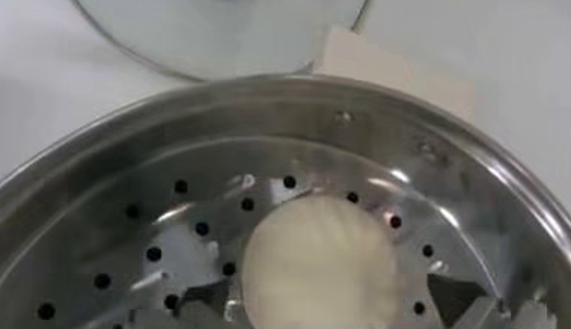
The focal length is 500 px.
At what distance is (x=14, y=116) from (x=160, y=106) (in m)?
0.215

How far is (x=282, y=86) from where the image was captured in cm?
18.8

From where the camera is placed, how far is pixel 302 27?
1.404 feet

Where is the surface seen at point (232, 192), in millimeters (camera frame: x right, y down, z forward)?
(-25, 13, 243)

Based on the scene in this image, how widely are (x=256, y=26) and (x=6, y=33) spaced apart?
0.612ft

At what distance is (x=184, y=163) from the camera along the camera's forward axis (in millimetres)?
235

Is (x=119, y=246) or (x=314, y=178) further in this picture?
(x=314, y=178)

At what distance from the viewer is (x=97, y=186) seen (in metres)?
0.217

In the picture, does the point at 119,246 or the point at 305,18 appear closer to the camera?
the point at 119,246

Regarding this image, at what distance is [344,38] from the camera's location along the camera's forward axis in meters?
0.225

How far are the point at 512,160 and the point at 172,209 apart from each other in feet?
0.507

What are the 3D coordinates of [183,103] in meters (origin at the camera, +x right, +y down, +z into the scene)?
(-0.041, -0.025, 0.205)

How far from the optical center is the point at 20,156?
360 millimetres

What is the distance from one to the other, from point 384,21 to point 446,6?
67 mm

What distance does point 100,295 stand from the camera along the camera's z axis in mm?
220

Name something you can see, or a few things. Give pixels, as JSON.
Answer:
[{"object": "baozi", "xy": [318, 264]}]

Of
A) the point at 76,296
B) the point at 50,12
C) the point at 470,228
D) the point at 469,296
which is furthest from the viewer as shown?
the point at 50,12

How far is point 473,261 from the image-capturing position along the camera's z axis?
0.266m
